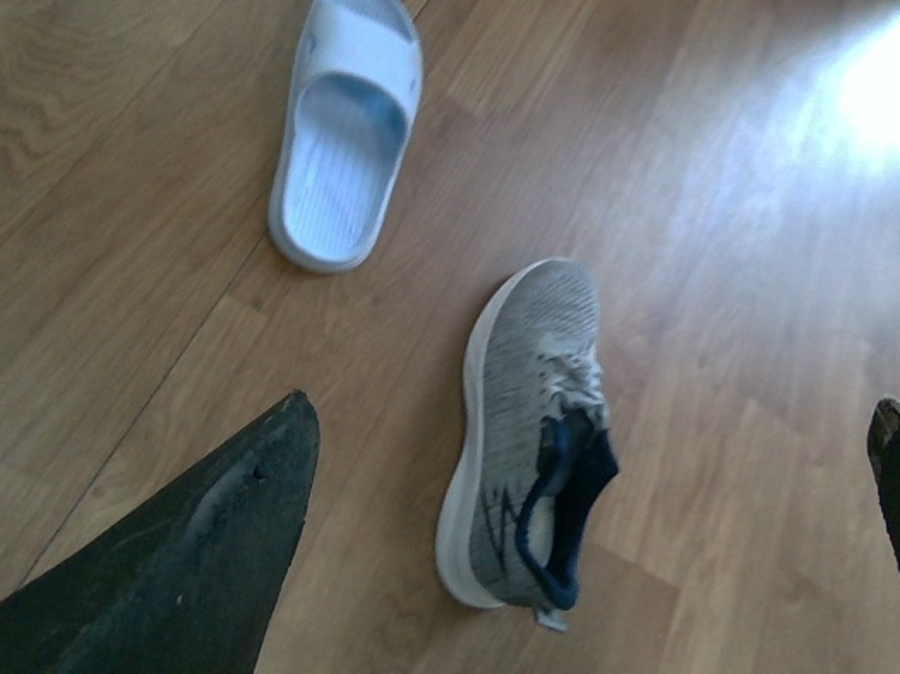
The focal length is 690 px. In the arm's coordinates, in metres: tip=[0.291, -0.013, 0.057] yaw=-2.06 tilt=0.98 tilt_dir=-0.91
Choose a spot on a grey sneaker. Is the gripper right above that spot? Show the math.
Grey sneaker: pixel (537, 460)
Going straight down, the gripper lands at: (188, 483)
Offset right in the picture ≈ 0.191 m
Offset up in the picture ≈ 0.019 m
Picture right, in the arm's axes = (cos(yaw), sin(yaw)) = (cos(-2.06), sin(-2.06)) = (-0.470, -0.883)
Picture up, in the arm's axes = (-sin(yaw), cos(yaw)) = (0.883, -0.470)
Move = offset right × picture right + offset up × picture up = 0.191 × (-0.470, -0.883) + 0.019 × (0.883, -0.470) = (-0.073, -0.178) m
Target = tip + move = (0.291, -0.013) + (-0.073, -0.178) = (0.218, -0.191) m
Distance to move = √((-0.073)² + (-0.178)²) = 0.192 m
Lined up (within 0.02 m)? 0.192 ≥ 0.02, so no
